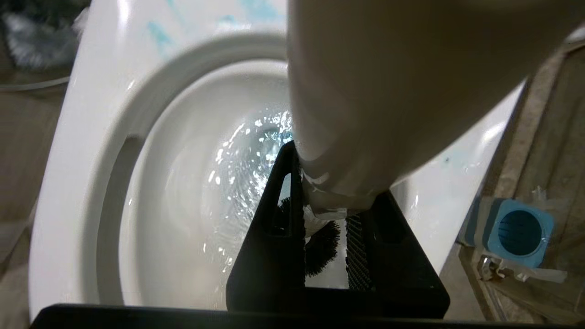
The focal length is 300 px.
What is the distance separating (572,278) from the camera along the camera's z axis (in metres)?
0.462

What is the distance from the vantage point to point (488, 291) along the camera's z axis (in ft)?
2.100

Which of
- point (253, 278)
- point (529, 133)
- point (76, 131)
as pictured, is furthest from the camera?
point (529, 133)

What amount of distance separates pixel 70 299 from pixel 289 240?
0.283 meters

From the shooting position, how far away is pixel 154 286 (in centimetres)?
34.4

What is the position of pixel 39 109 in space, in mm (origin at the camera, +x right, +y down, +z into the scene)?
(-523, -120, 599)

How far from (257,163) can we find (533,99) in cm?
64.5

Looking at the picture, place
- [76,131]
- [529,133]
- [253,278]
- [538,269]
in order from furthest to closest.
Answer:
[529,133] → [538,269] → [76,131] → [253,278]

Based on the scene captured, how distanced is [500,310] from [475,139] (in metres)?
0.573

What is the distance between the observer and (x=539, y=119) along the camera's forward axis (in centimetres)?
65.4

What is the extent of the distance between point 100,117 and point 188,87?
0.297ft

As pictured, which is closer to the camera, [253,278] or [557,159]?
[253,278]

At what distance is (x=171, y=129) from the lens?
34.0 cm

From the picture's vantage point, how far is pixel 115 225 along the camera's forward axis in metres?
0.305

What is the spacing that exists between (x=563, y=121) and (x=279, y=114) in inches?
26.94

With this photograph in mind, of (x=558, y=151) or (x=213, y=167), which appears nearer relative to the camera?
(x=213, y=167)

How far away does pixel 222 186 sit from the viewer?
41.8 centimetres

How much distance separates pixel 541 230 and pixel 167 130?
633mm

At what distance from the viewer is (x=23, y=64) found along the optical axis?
0.395 meters

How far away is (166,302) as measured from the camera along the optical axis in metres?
0.349

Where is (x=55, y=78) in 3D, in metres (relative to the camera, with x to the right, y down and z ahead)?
(-0.310, -0.117, 0.380)

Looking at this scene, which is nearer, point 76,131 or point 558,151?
point 76,131

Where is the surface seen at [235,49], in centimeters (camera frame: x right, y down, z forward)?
(-5.7, -11.6, 28.8)
